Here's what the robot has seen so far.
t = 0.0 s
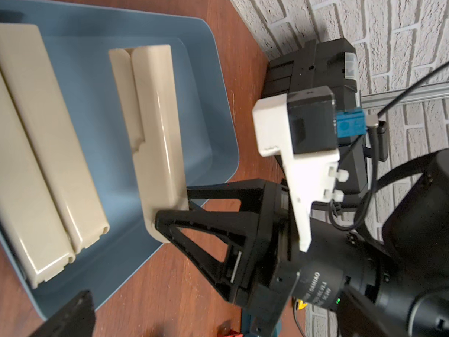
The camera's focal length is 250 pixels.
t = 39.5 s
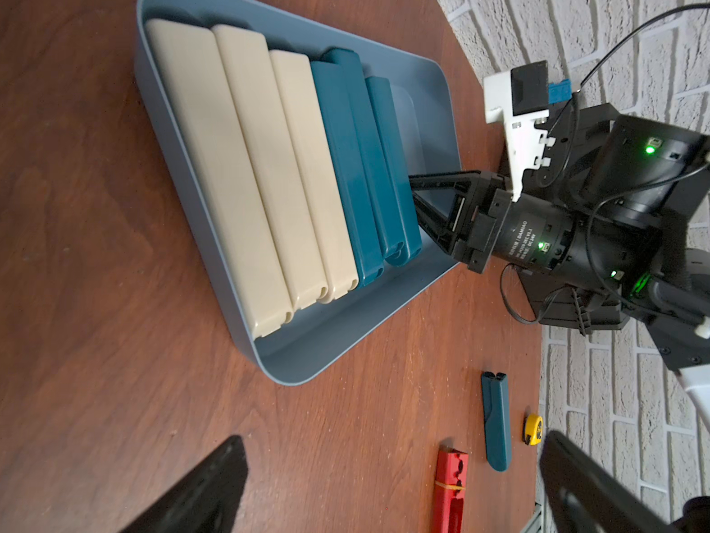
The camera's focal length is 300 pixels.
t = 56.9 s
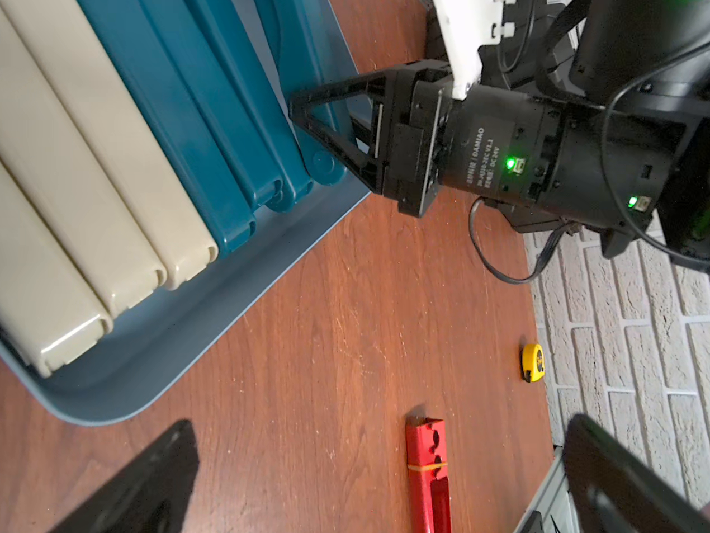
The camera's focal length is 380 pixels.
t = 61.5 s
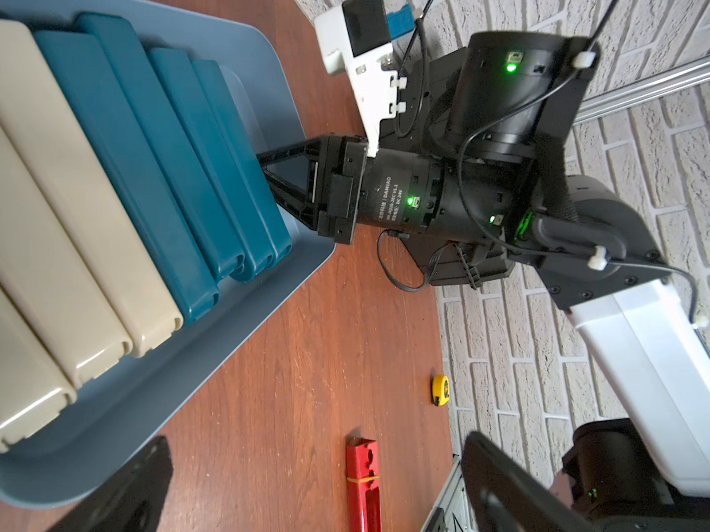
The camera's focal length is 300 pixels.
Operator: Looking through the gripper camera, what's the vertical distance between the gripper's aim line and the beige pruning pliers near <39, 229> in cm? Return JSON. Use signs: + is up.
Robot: {"up_cm": 4.8}
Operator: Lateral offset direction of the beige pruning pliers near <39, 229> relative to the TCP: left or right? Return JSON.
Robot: {"result": "left"}
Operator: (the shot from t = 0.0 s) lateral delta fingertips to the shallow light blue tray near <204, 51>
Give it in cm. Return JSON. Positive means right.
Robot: {"right_cm": -2.1}
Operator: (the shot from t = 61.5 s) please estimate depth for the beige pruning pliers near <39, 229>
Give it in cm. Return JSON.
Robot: {"result_cm": 12.1}
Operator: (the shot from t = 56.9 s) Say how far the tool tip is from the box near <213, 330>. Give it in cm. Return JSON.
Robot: {"result_cm": 12.1}
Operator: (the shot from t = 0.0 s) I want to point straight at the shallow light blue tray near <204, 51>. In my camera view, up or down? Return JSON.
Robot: {"result": "up"}
